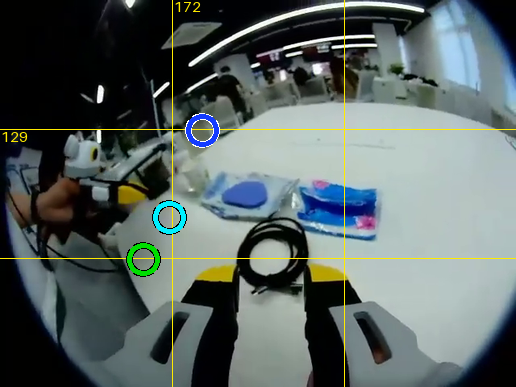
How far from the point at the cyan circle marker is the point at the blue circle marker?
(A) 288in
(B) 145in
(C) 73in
(B)
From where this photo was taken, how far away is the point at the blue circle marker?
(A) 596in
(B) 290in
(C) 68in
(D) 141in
(D)
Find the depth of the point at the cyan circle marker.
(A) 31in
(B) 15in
(B)
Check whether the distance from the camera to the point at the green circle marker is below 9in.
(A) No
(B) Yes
(A)
